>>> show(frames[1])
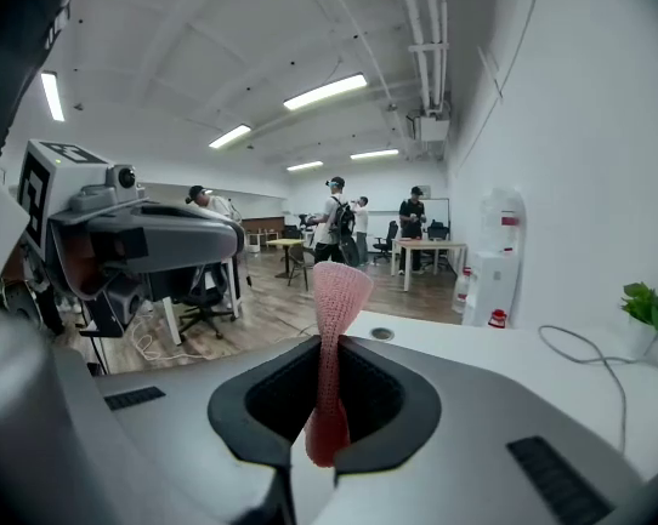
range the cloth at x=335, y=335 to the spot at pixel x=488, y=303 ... 150 cm.
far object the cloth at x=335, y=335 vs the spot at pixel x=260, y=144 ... The spot at pixel x=260, y=144.
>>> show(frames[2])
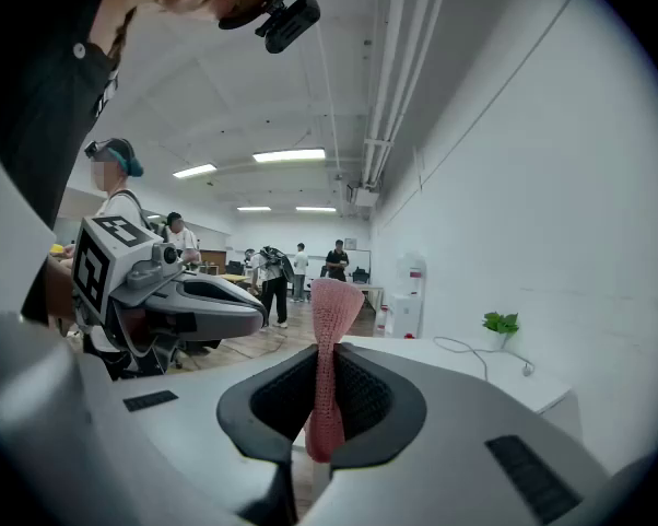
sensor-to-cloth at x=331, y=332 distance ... 11 cm.
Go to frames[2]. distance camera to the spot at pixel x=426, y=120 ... 146 cm.
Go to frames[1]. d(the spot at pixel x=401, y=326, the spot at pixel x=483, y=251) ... 118 cm.
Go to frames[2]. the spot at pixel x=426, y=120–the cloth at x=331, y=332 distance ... 252 cm.
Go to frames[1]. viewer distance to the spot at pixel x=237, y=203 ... 544 cm.
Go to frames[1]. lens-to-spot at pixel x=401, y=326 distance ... 50 cm.
